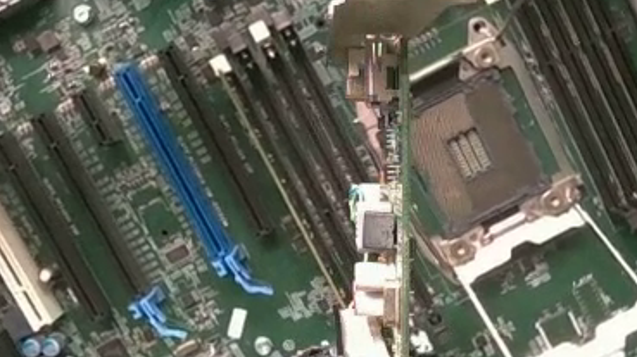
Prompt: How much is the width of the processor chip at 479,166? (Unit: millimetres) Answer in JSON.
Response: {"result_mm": 47}

